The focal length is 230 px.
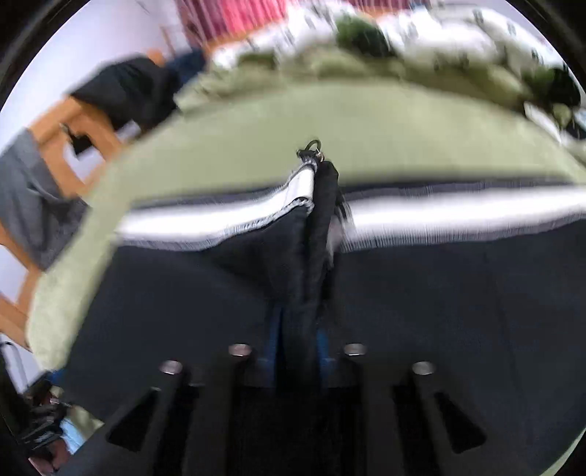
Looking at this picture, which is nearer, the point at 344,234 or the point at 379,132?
the point at 344,234

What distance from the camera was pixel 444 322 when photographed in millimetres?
106

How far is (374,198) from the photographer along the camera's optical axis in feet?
0.547

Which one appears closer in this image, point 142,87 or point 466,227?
point 466,227

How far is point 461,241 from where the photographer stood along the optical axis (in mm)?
131

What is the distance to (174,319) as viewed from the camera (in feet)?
0.484

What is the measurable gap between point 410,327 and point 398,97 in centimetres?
46.6

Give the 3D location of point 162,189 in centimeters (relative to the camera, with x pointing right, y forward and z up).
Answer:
(-22.5, 31.9, 10.1)

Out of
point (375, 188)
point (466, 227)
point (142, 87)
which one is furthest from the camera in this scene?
point (142, 87)

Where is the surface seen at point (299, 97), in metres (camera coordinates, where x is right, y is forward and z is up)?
(0.003, 0.444, 0.359)

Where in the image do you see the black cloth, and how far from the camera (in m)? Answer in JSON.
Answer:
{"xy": [318, 238], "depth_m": 0.135}

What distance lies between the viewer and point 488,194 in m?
0.143

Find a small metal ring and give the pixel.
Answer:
[313, 146]

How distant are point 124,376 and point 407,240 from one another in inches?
9.67

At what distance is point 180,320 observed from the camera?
5.76 inches

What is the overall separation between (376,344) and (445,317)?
46 millimetres

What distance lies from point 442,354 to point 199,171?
37.0 cm

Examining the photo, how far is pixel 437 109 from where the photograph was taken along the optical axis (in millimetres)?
306

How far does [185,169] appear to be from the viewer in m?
0.340
